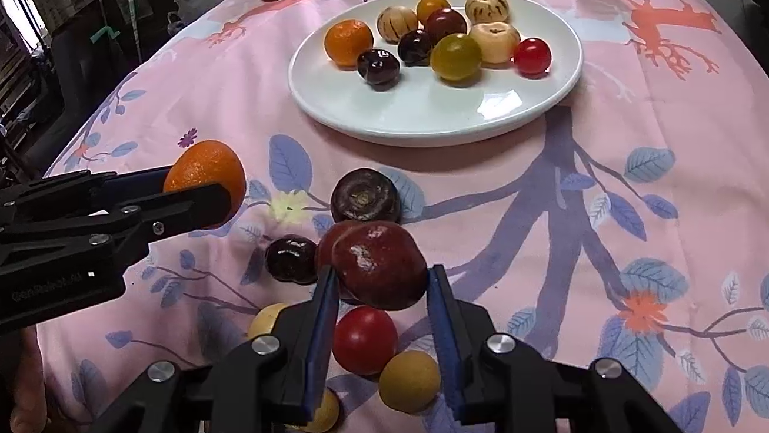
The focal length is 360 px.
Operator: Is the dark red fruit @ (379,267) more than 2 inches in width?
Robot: No.
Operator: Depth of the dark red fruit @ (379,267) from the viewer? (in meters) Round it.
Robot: 0.11 meters.
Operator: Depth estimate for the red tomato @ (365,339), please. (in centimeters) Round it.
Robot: 15 centimeters.
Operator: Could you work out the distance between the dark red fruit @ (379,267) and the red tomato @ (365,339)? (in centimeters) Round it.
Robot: 6 centimeters.
